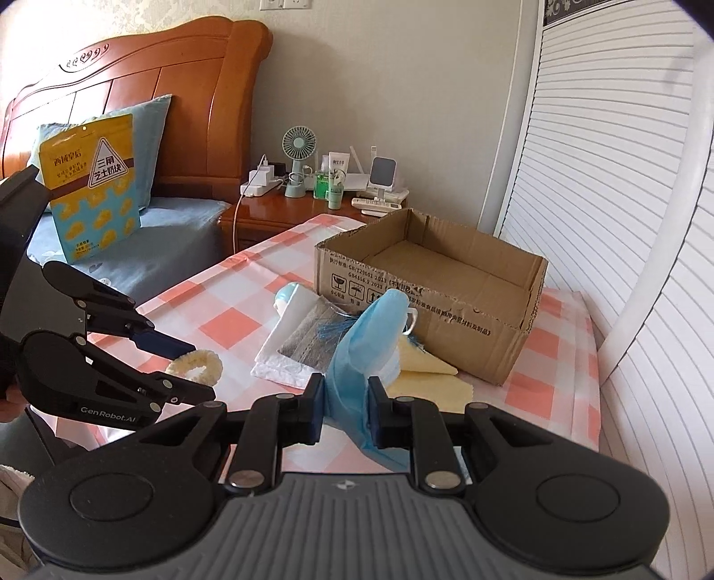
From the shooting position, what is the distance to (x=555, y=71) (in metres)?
0.601

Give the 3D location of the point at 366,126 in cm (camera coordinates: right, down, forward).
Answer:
(6.3, -58.6, 98.0)

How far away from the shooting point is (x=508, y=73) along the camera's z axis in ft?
2.586

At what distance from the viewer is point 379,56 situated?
0.840 meters

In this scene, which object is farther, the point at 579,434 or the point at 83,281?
the point at 579,434

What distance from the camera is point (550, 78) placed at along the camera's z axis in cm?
63.8

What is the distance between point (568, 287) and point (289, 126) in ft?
3.171

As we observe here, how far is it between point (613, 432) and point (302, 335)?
17.17 inches

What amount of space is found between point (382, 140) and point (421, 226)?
1.985ft

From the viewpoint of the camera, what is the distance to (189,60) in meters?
0.779

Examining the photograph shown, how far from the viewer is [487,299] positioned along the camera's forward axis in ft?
1.484

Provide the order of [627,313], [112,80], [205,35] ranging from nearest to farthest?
[627,313] < [205,35] < [112,80]

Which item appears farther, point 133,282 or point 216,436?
point 133,282

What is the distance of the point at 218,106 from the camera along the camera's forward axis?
816mm

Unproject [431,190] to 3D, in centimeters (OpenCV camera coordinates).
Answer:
(28.8, -39.4, 107.0)

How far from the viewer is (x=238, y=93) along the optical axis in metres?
0.798

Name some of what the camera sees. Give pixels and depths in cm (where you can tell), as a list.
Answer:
- blue face mask (373, 339)
- wooden nightstand (277, 214): 81.2 cm
- small fan (298, 156): 88.5 cm

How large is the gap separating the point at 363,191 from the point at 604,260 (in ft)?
2.291
